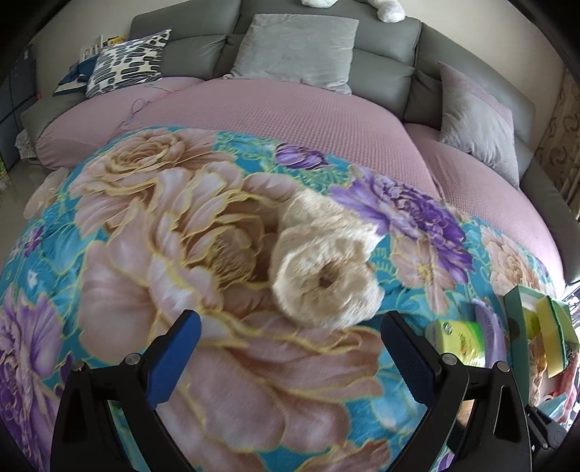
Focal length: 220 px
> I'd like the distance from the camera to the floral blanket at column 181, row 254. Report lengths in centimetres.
Roughly 16.6cm from the viewpoint.
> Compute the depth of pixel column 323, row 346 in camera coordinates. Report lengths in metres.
0.143m from the camera.
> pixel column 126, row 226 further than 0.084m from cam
Yep
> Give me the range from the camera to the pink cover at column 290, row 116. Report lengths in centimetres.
About 36.5cm.
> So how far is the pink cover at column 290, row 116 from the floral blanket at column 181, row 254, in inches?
Roughly 13.2in in a straight line.
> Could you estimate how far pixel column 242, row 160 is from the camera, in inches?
It's roughly 9.9in from the lens.
